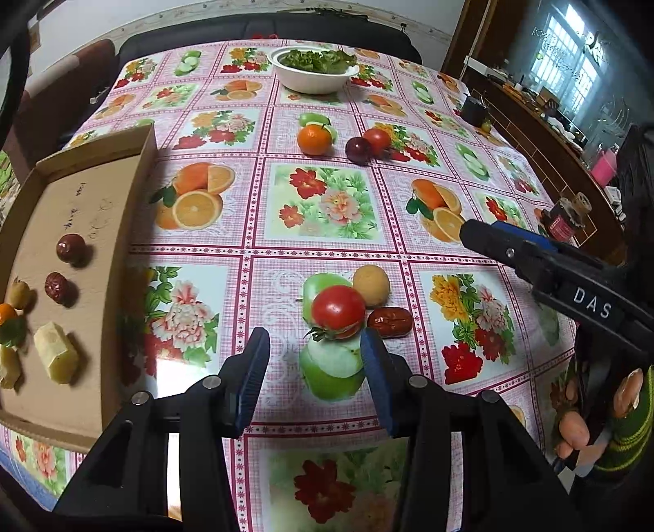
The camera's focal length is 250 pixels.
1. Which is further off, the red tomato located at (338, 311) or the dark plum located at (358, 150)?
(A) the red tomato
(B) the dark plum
(B)
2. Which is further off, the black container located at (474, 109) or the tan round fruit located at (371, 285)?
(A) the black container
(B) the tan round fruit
(A)
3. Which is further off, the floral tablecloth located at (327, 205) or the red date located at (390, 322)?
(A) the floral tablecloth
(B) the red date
(A)
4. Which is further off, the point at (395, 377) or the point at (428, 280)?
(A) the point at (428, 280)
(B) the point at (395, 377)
(A)
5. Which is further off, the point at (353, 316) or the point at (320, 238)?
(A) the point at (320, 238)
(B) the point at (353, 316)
(A)
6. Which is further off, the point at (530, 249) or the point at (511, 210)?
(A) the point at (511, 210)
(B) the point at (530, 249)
(A)
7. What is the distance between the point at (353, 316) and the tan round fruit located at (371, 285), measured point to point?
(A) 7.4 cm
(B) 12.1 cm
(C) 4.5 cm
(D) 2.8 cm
(D)
